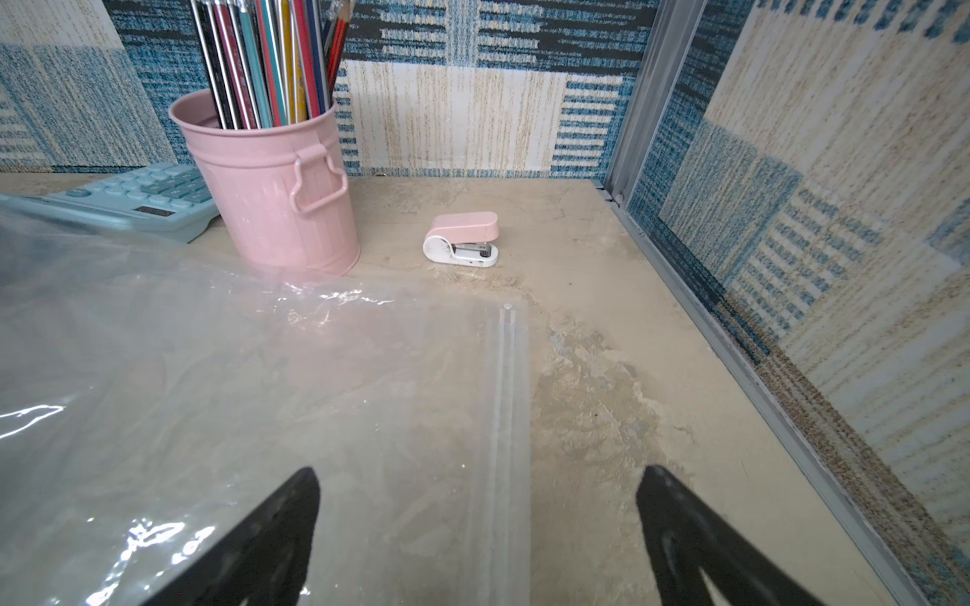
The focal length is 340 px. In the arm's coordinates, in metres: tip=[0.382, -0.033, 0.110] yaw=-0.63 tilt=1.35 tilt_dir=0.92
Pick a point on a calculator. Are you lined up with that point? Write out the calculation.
Calculator: pixel (156, 198)
Spot straight below the gripper: (461, 589)
Gap right in the image ≈ -0.288 m
Gap up in the image ≈ 0.243 m
Image right, in the arm's axes = (cos(yaw), sin(yaw)) = (cos(-0.63), sin(-0.63)) = (0.808, -0.589)
Image up, in the arm's axes = (-sin(yaw), cos(yaw)) = (0.589, 0.808)
Move = gap right · image right + gap up · image up = -0.288 · (0.808, -0.589) + 0.243 · (0.589, 0.808) = (-0.090, 0.366) m
Goal = tip + move = (0.382, -0.033) + (-0.090, 0.366) = (0.292, 0.333) m
Length of the move = √((-0.090)² + 0.366²) = 0.377 m
Lined up (within 0.02 m)? 0.377 ≥ 0.02, so no
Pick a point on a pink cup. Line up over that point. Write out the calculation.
Pink cup: pixel (274, 175)
Spot straight below the gripper: (461, 589)
Gap right in the image ≈ -0.131 m
Gap up in the image ≈ 0.167 m
Image right, in the arm's axes = (cos(yaw), sin(yaw)) = (cos(-0.63), sin(-0.63)) = (0.808, -0.589)
Image up, in the arm's axes = (-sin(yaw), cos(yaw)) = (0.589, 0.808)
Move = gap right · image right + gap up · image up = -0.131 · (0.808, -0.589) + 0.167 · (0.589, 0.808) = (-0.007, 0.212) m
Goal = tip + move = (0.382, -0.033) + (-0.007, 0.212) = (0.375, 0.179) m
Length of the move = √((-0.007)² + 0.212²) = 0.212 m
Already lined up (within 0.02 m)? 0.212 ≥ 0.02, so no
